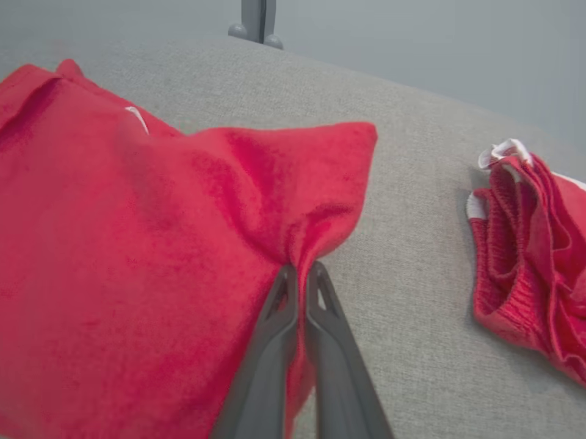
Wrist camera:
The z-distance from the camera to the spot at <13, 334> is 4.7 inches.
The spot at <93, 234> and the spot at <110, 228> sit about 0.3 inches from each other.
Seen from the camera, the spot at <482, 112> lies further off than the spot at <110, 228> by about 7.4 inches.
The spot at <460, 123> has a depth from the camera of 12.0 inches.
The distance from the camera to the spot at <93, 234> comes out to 5.6 inches.
